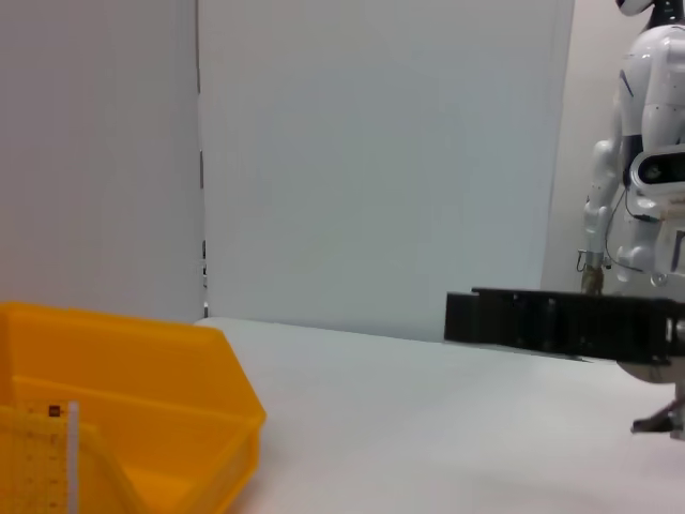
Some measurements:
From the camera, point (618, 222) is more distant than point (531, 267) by 1.37 m.
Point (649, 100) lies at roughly 1.67 m from the camera.
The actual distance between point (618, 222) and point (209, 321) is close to 1.67 m.
